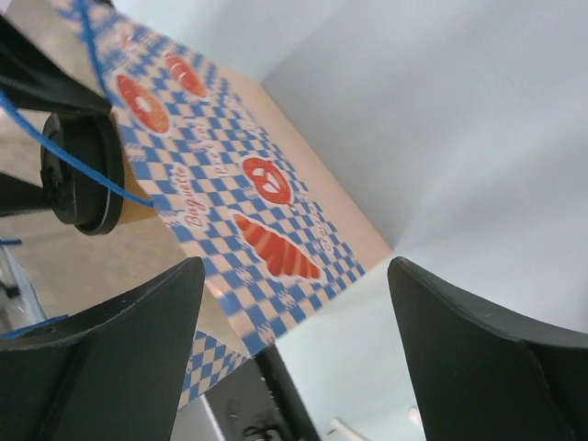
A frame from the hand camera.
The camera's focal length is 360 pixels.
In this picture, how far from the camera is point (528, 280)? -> 36.0cm
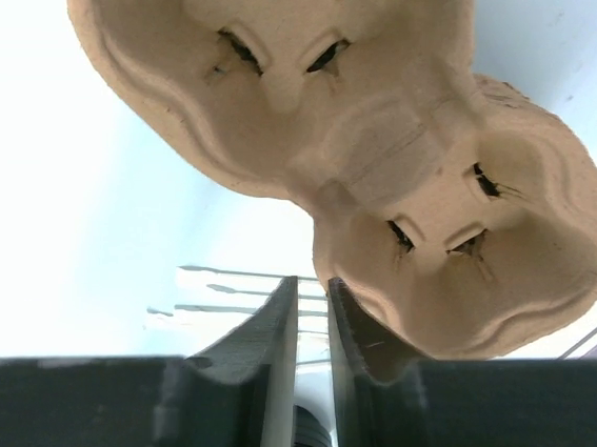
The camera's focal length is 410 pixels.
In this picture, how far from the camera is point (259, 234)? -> 28.5cm
